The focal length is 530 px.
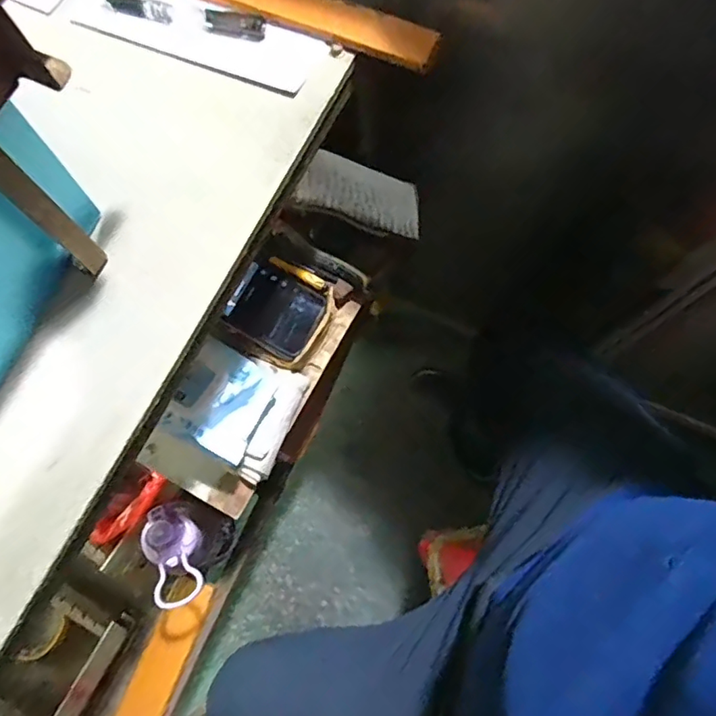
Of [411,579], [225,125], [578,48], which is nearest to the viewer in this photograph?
[225,125]

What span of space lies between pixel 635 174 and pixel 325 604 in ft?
3.00

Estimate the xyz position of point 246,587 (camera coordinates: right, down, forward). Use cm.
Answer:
(-22.5, 46.4, 107.4)

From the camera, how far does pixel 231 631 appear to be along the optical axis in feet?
3.44

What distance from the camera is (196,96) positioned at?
16.38 inches

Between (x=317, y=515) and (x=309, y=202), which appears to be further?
(x=317, y=515)

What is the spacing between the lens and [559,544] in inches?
17.59

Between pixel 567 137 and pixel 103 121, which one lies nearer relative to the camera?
pixel 103 121

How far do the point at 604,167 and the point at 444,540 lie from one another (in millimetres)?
654

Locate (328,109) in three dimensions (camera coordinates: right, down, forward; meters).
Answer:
(-0.022, -0.189, 0.404)

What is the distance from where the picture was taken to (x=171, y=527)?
24.57 inches

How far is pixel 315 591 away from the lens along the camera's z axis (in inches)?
41.76

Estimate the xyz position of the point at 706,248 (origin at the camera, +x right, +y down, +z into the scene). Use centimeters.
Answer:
(39.2, -12.3, 59.7)

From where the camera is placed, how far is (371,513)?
113.3 centimetres

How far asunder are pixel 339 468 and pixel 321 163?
2.341ft

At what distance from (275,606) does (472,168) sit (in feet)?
2.88

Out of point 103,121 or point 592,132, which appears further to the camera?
point 592,132

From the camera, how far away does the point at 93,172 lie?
0.40 meters

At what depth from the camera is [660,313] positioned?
68.2cm

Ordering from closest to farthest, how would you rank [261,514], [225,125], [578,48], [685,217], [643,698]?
[643,698] → [225,125] → [578,48] → [685,217] → [261,514]

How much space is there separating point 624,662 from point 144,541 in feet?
1.72

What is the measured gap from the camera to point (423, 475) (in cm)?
115.6

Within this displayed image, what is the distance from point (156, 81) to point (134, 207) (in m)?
0.11
